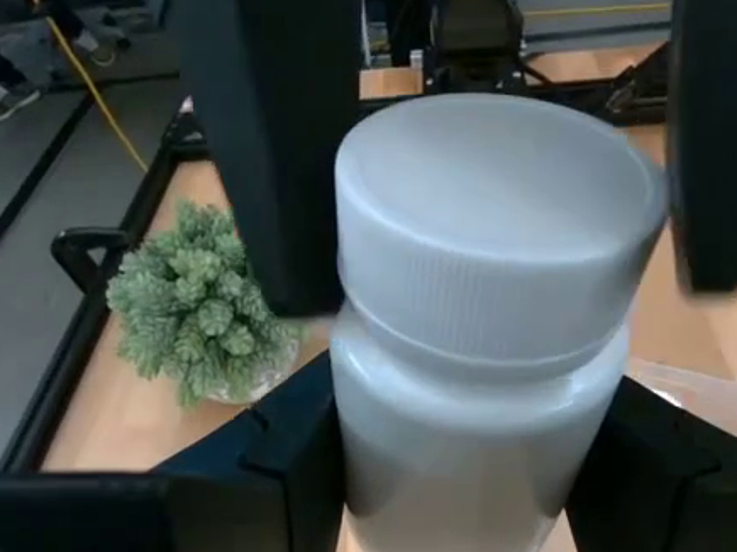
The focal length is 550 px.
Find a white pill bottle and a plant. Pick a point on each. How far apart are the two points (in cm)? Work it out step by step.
White pill bottle: at (504, 197), depth ~ 5.9 cm
Plant: at (205, 337), depth ~ 35.6 cm
Gap across the image ~ 14.8 cm
Depth gap = 35.6 - 5.9 = 29.7 cm
Distance = sqrt(gap across the image**2 + depth gap**2) = sqrt(14.8**2 + 29.7**2) = 33.2 cm
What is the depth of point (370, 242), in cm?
5.8
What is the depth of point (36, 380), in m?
1.53
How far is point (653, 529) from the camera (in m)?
0.06
